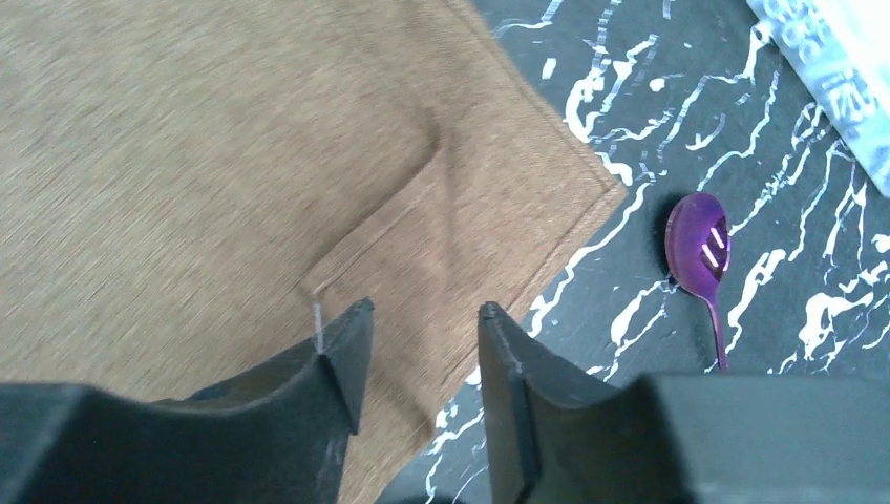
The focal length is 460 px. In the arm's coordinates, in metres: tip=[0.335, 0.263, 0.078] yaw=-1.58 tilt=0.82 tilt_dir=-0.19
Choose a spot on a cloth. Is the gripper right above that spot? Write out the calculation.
Cloth: at (276, 154)
Going straight down, the gripper lands at: (401, 285)
Offset right in the image ≈ -0.054 m
Offset up in the image ≈ 0.058 m
Image right, in the arm's axes = (cos(yaw), sin(yaw)) = (cos(-1.58), sin(-1.58)) = (-0.009, -1.000)
Image up, in the arm's axes = (-sin(yaw), cos(yaw)) = (1.000, -0.009)
Move = offset right * image right + offset up * image up = -0.054 * (-0.009, -1.000) + 0.058 * (1.000, -0.009) = (0.058, 0.053) m
Goal = tip + move = (0.335, 0.263) + (0.058, 0.053) = (0.393, 0.316) m
Distance to move = sqrt(0.058^2 + 0.053^2) = 0.079 m
Lined up (within 0.02 m)? 0.079 >= 0.02, so no
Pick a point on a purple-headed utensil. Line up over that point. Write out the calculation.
Purple-headed utensil: at (696, 238)
Going straight down, the gripper lands at: (401, 285)
Offset right in the image ≈ 0.149 m
Offset up in the image ≈ 0.019 m
Image right, in the arm's axes = (cos(yaw), sin(yaw)) = (cos(-1.58), sin(-1.58)) = (-0.009, -1.000)
Image up, in the arm's axes = (-sin(yaw), cos(yaw)) = (1.000, -0.009)
Move = offset right * image right + offset up * image up = 0.149 * (-0.009, -1.000) + 0.019 * (1.000, -0.009) = (0.018, -0.149) m
Goal = tip + move = (0.335, 0.263) + (0.018, -0.149) = (0.353, 0.114) m
Distance to move = sqrt(0.018^2 + (-0.149)^2) = 0.150 m
Lined up before moving (within 0.02 m)? 0.150 >= 0.02, so no
